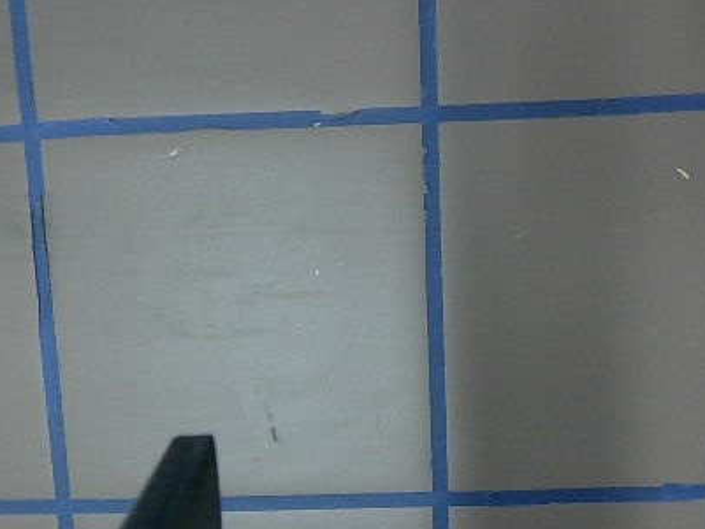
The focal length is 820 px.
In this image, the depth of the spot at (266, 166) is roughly 49.4 cm.
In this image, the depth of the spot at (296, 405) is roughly 51.5 cm.
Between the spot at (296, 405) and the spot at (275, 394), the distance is 1.5 cm.
